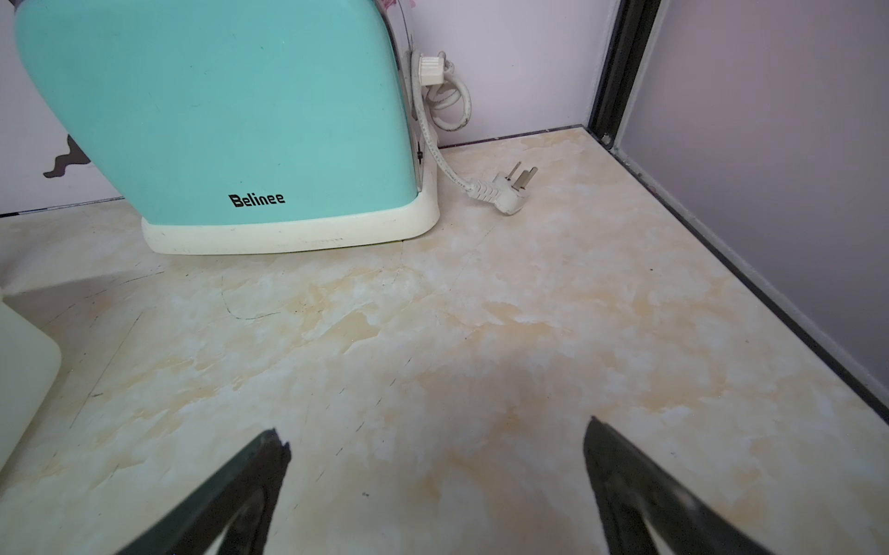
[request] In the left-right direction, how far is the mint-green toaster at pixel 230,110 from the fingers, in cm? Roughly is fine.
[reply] Roughly 14 cm left for the mint-green toaster at pixel 230,110.
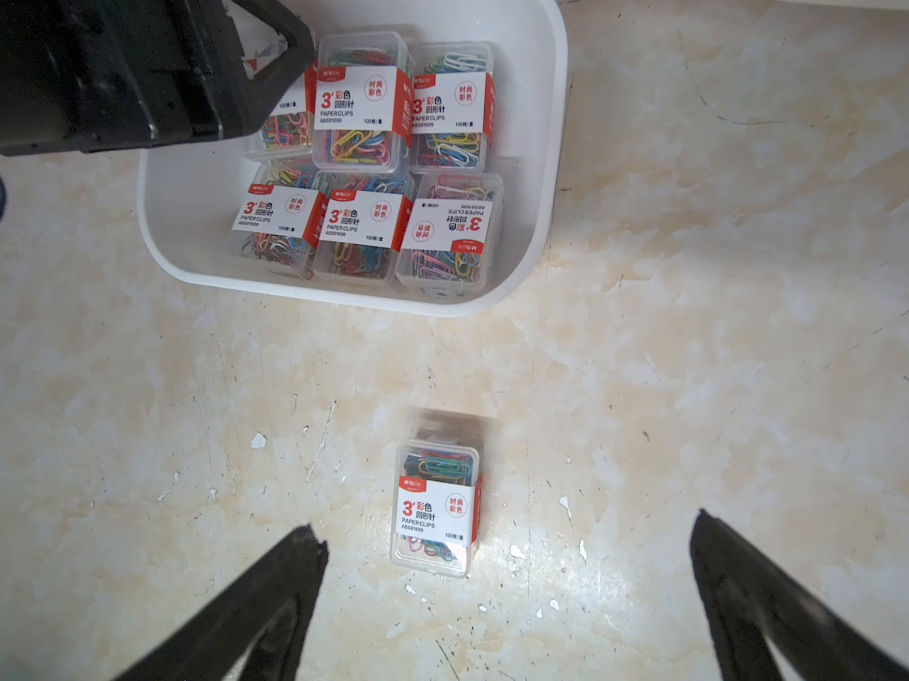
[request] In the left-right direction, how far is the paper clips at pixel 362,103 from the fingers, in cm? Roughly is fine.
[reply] Roughly 9 cm left for the paper clips at pixel 362,103.
